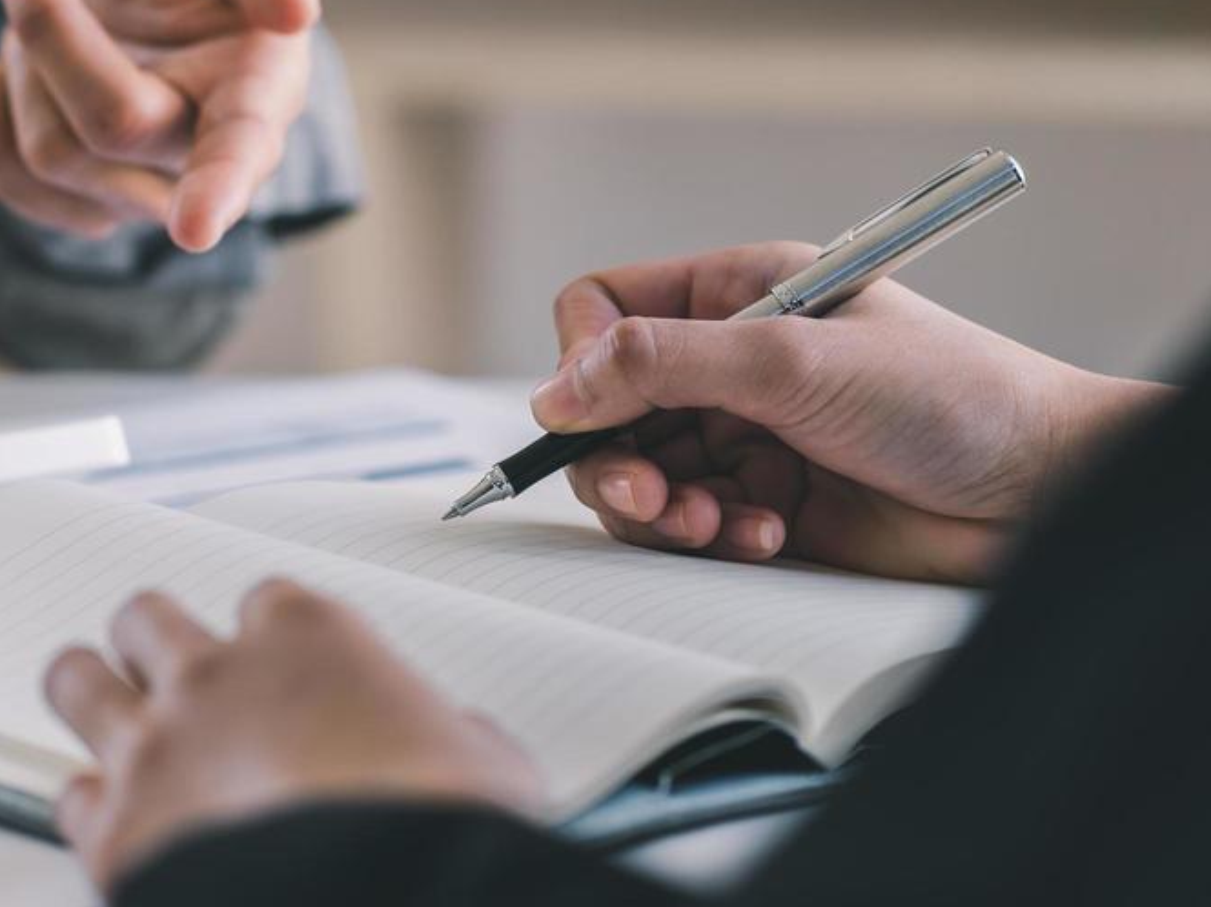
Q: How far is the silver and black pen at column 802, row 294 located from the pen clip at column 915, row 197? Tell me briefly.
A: Roughly 3.1 cm in a straight line.
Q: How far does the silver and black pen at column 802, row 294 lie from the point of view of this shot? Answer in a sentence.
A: It's 81.6 cm away.
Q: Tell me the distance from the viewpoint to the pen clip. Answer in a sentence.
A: I'd estimate 81.8 cm.
